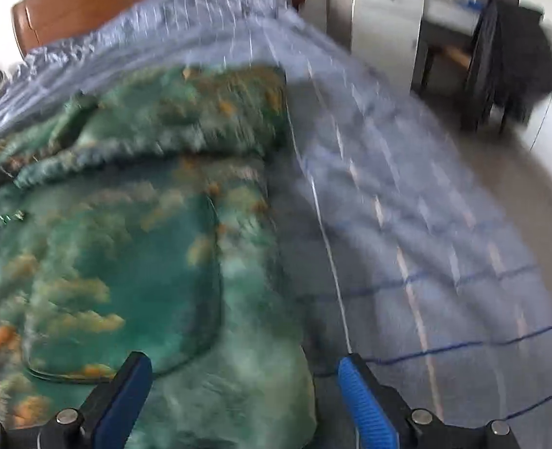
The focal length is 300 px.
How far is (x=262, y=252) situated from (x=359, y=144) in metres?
0.189

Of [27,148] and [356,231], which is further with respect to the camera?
[27,148]

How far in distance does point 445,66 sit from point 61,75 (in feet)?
7.251

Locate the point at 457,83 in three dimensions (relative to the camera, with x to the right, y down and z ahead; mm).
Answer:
(1358, -1094, 1759)

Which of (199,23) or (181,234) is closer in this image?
(181,234)

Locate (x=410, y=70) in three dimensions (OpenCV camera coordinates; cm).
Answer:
(79.5, -91.6, 145.6)

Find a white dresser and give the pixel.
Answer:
[386, 4]

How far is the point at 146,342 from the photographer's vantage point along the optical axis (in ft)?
0.444

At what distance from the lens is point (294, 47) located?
621mm

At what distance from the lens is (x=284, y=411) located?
10.3 cm

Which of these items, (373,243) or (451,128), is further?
(451,128)

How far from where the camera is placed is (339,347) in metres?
0.159

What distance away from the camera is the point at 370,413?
0.250ft

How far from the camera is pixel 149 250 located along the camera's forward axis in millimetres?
181

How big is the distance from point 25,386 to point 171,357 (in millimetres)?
99

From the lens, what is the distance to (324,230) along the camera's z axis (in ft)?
0.731

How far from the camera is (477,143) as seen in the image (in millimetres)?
1369

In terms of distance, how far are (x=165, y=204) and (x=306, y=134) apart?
171mm
